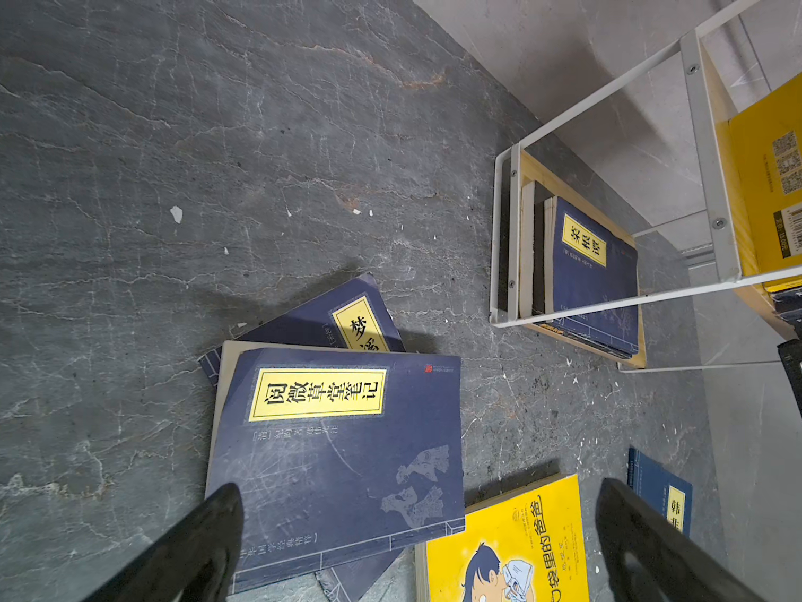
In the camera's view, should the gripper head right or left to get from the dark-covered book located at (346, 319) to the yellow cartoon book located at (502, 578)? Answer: right
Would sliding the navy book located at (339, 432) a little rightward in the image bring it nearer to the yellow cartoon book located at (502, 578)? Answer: yes
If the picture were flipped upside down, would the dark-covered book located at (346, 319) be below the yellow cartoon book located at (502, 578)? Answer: yes
